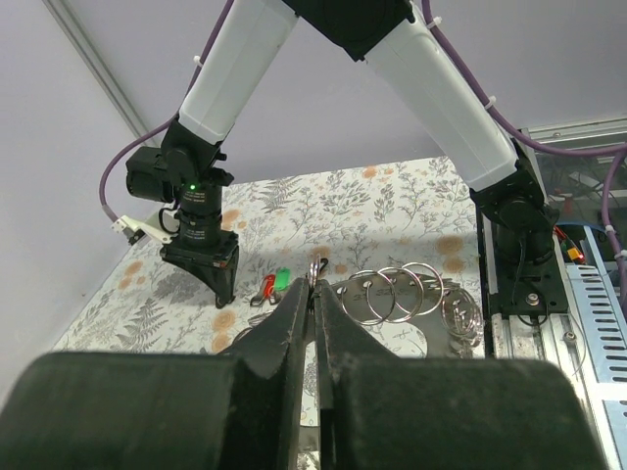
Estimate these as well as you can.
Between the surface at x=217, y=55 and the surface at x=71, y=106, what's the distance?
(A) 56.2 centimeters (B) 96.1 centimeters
A
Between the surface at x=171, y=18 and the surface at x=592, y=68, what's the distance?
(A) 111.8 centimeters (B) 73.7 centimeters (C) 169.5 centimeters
B
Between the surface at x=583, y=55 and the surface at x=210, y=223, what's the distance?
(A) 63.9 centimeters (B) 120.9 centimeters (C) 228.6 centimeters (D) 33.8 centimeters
A
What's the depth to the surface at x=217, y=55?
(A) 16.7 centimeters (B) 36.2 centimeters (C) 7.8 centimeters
B
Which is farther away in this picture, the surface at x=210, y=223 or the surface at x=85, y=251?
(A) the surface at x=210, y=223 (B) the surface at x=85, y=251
B
